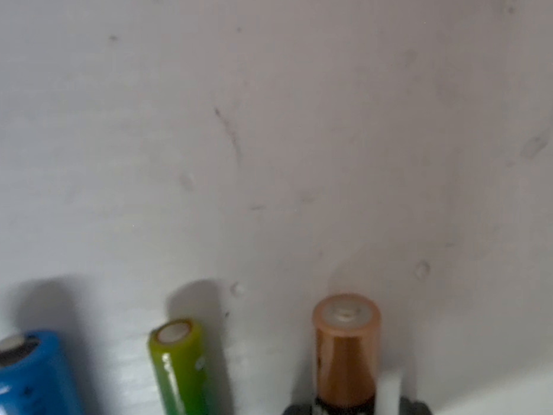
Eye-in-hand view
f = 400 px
the black-and-copper battery seen at (345,366) range from camera - 7.3 cm
pixel (288,91) depth estimate - 7.3 cm
pixel (242,98) camera distance - 7.4 cm
pixel (127,318) distance from lens - 8.9 cm
pixel (29,30) observed depth - 7.3 cm
pixel (537,355) camera distance - 8.7 cm
pixel (225,389) camera distance - 9.3 cm
